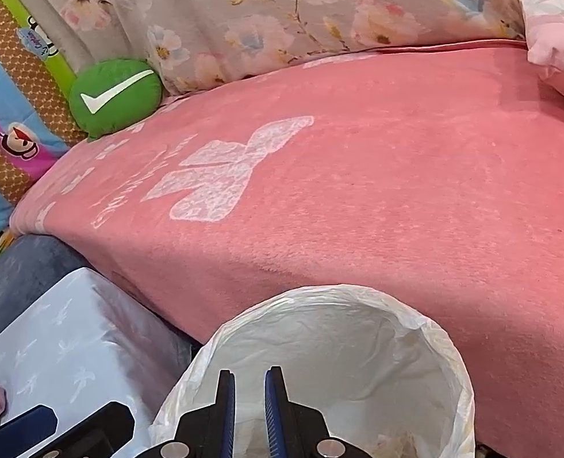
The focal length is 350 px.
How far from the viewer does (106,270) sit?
0.657 m

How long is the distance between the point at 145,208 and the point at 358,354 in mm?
371

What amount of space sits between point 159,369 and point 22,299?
1.760ft

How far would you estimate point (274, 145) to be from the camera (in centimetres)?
53.7

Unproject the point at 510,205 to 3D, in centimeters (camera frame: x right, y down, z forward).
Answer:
(21.4, -3.2, 28.5)

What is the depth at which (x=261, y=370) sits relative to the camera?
1.132ft

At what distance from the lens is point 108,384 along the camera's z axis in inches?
12.88

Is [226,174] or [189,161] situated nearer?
[226,174]

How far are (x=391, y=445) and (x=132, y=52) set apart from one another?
1.395 m

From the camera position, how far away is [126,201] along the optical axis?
0.581 metres

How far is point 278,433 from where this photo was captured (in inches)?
3.19

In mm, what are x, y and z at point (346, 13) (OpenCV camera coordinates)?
(165, -529, 741)

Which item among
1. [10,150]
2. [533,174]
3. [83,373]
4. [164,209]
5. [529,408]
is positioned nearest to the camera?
[529,408]

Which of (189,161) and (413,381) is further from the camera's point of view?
(189,161)

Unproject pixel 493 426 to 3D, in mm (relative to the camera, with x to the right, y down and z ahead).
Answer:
(225, 186, 277)

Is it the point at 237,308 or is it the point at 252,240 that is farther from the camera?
the point at 237,308

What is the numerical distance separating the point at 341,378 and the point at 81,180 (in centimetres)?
80.2

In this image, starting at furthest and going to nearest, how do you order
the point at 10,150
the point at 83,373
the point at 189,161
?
the point at 10,150 → the point at 189,161 → the point at 83,373

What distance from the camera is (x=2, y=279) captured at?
760 mm

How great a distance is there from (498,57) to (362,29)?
1.093ft

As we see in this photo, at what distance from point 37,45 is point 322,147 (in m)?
1.204

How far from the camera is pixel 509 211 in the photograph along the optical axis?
281 mm

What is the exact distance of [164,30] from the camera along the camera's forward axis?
3.188ft
